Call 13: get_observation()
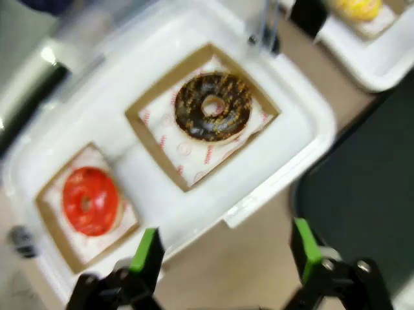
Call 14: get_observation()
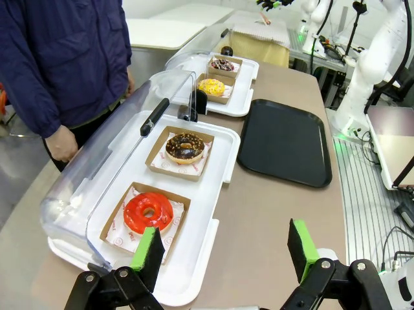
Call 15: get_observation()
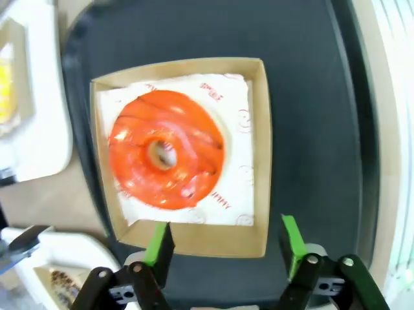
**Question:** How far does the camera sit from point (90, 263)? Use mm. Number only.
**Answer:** 259

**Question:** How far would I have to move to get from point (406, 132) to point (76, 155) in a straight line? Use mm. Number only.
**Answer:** 328

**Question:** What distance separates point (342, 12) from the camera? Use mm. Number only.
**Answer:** 137

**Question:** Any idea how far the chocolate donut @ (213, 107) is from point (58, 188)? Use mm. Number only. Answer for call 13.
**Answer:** 253

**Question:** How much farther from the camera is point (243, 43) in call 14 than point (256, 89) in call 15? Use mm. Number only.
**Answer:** 1217

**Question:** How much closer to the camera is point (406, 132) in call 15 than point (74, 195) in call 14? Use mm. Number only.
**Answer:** 128

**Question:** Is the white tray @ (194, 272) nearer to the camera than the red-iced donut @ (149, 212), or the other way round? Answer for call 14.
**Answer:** white tray

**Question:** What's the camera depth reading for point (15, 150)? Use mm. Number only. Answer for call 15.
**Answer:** 254

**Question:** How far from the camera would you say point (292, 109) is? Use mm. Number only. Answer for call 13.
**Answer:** 277

